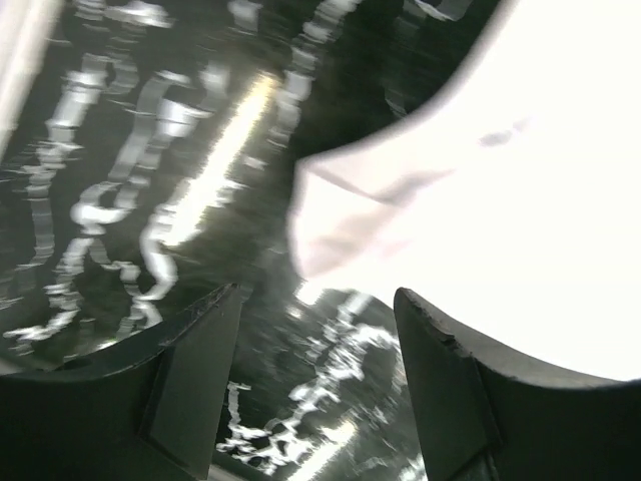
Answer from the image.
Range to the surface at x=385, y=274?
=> Roughly 0.234 m
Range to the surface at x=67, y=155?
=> Roughly 0.212 m
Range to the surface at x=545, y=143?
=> Roughly 0.201 m
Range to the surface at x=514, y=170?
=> Roughly 0.207 m
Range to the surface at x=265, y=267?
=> Roughly 0.235 m
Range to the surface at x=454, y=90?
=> Roughly 0.195 m
